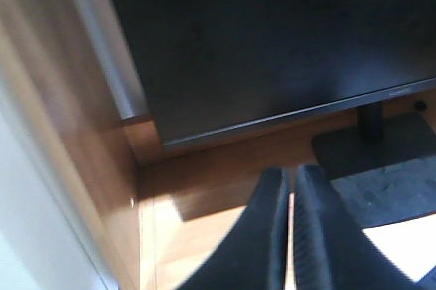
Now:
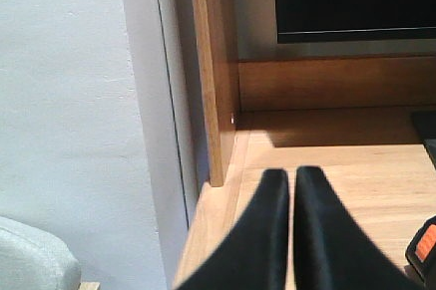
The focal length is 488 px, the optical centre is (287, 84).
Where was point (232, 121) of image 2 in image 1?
[131, 200]
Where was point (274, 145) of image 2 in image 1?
[183, 219]
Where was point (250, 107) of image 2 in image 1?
[148, 159]
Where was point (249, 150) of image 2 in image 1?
[158, 233]
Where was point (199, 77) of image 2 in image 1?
[84, 220]
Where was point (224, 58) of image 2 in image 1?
[107, 160]
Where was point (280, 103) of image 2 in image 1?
[179, 151]
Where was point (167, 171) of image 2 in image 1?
[74, 283]
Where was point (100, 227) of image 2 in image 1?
out of view
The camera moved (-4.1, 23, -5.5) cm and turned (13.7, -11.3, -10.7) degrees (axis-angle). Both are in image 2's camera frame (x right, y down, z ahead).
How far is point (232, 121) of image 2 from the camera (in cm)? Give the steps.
Match in image 1: (131, 200)
Lens distortion: small
Corrected for the turn = (131, 200) rotated by (-13.7, 11.3, 10.7) degrees = (193, 299)
Parallax in y = 299 - 121 = 178 px
Pixels from centre = 299 - 84 = 215 px
Depth = (focal length * move down - pixels from centre * move ahead) / parallax = (488 * 23 - 215 * (-5.5)) / 178 = (11224 - (-1182.5)) / 178 = 12406.5 / 178 = 69.7 cm
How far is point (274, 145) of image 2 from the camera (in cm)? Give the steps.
Match in image 1: (183, 219)
Lens distortion: small
Corrected for the turn = (183, 219) rotated by (-13.7, 11.3, 10.7) degrees = (239, 335)
Parallax in y = 335 - 145 = 190 px
Pixels from centre = 335 - 84 = 251 px
Depth = (focal length * move down - pixels from centre * move ahead) / parallax = (488 * 23 - 251 * (-5.5)) / 190 = (11224 - (-1380.5)) / 190 = 12604.5 / 190 = 66.3 cm
